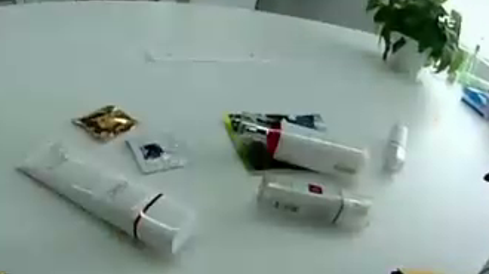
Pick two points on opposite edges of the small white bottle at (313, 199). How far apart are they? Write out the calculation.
Actual size ~ 3.8 cm
Endpoints: (308, 220), (318, 182)
Size in the image = sqrt((318 - 308)**2 + (220 - 182)**2) = 39 px
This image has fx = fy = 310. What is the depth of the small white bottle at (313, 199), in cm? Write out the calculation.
Depth = focal length * actual size / size in the image = 310 * 3.8 / 39 = 30.2 cm
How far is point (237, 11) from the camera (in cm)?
116.9
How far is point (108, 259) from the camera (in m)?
0.226
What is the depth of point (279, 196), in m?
0.290
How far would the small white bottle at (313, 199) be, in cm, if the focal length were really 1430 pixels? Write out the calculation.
Depth = focal length * actual size / size in the image = 1430 * 3.8 / 39 = 139.3 cm
